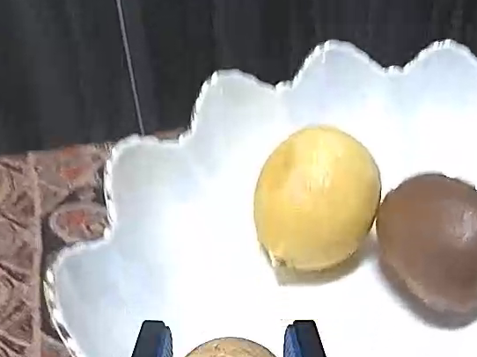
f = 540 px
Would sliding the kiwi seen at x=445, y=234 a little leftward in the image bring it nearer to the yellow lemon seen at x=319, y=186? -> Yes.
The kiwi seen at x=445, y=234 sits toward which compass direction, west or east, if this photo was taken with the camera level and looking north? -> East.
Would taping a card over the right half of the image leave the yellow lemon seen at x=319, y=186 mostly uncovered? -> No.
